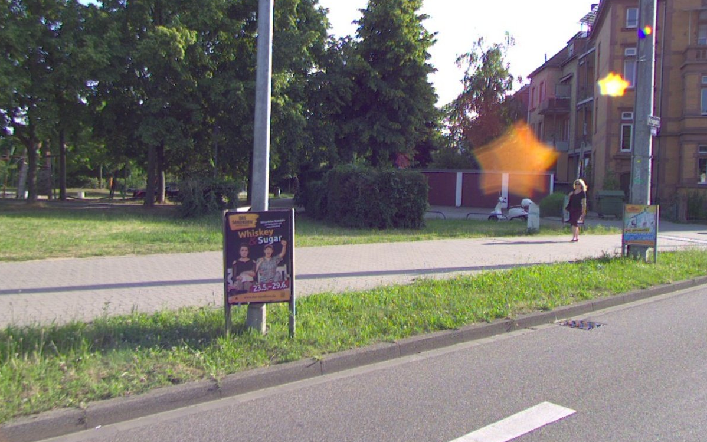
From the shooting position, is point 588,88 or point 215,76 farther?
point 588,88

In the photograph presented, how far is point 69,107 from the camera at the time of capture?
75.8 feet

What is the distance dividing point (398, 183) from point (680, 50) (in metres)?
25.0

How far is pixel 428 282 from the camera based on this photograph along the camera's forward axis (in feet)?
28.3

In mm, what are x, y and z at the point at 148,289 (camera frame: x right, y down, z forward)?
(-2538, 814, 7116)

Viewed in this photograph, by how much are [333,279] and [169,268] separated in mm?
2477

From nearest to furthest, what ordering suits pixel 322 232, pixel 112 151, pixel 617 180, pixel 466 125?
pixel 322 232 → pixel 112 151 → pixel 617 180 → pixel 466 125

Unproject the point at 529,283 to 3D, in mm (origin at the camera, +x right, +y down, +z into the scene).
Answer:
(2633, 902, 9080)

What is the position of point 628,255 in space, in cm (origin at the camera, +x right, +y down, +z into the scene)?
(581, 69, 1289)

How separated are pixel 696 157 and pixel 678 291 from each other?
27308 mm

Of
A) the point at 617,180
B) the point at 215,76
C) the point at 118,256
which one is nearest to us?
the point at 118,256

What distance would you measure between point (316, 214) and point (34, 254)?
526 inches

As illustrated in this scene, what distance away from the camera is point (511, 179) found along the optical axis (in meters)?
37.7

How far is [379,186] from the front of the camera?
18436 millimetres

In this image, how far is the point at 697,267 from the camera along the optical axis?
12219 mm

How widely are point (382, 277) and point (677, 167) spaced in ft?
104

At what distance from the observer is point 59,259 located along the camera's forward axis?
8.97 m

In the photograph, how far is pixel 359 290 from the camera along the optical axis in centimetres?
782

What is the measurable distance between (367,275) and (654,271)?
5.44 m

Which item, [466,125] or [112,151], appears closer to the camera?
[112,151]

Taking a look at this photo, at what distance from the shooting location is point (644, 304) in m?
8.81

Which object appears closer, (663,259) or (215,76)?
(663,259)

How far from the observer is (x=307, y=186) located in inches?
961
